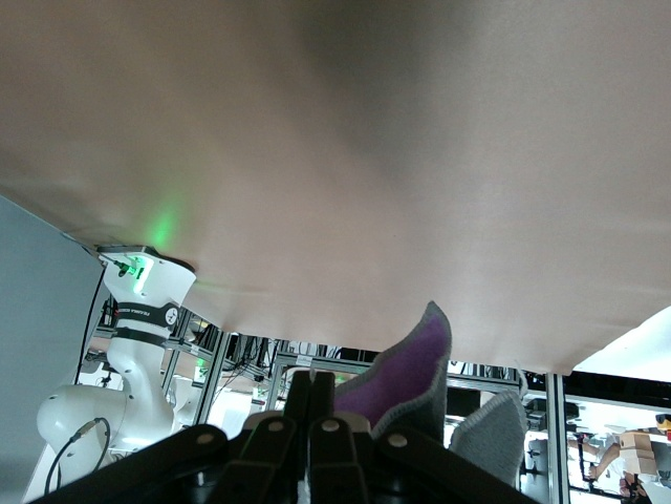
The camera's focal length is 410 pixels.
additional distance the point at column 135, row 237 beyond the point at column 618, row 234: 26.9 centimetres
camera depth of the point at column 579, row 345: 95.5 centimetres
the point at column 458, row 458 observed depth: 10.3 centimetres
range to the point at column 124, row 242: 81.5 centimetres
direct distance the point at column 301, row 268–the point at column 458, row 458: 69.0 centimetres
estimated 3D distance, the point at column 123, row 224 to the point at column 618, row 234: 77.3 centimetres
3D distance between the point at column 135, row 237 and the point at column 579, row 345: 100.8 centimetres
